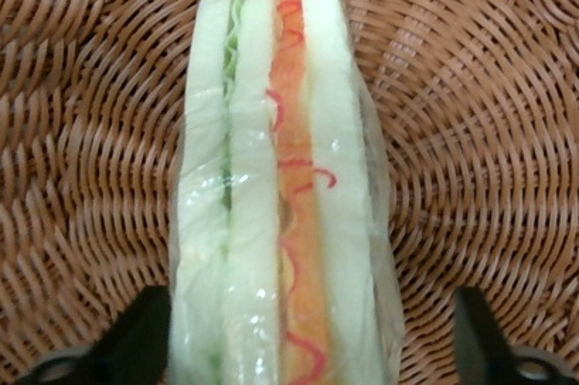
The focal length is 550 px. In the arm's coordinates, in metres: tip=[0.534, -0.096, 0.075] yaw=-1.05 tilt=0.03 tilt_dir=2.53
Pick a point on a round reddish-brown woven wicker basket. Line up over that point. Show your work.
Round reddish-brown woven wicker basket: pixel (557, 61)
Going straight down, the gripper lands at: (317, 302)
Offset right in the picture ≈ 0.089 m
Offset up in the picture ≈ 0.067 m
Picture right, in the arm's axes = (cos(yaw), sin(yaw)) = (cos(-1.05), sin(-1.05)) = (0.498, -0.867)
Picture up, in the arm's axes = (-sin(yaw), cos(yaw)) = (0.867, 0.498)
Move = offset right · picture right + offset up · picture up = 0.089 · (0.498, -0.867) + 0.067 · (0.867, 0.498) = (0.102, -0.044) m
Goal = tip + move = (0.534, -0.096) + (0.102, -0.044) = (0.636, -0.140) m
Length of the move = √(0.102² + (-0.044)²) = 0.111 m
Lined up before moving (within 0.02 m)? 0.111 ≥ 0.02, so no
